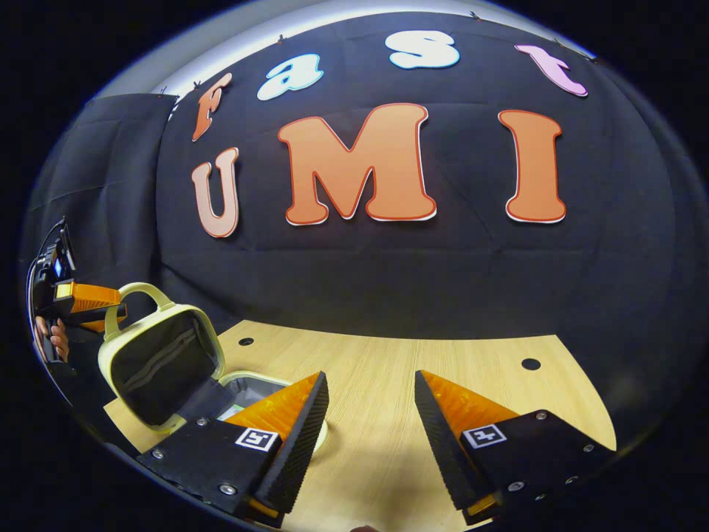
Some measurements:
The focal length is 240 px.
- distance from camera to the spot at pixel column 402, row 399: 42 cm
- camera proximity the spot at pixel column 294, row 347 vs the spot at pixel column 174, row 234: the spot at pixel column 294, row 347
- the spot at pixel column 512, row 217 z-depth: 42 cm
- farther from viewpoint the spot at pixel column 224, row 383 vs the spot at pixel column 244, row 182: the spot at pixel column 244, row 182
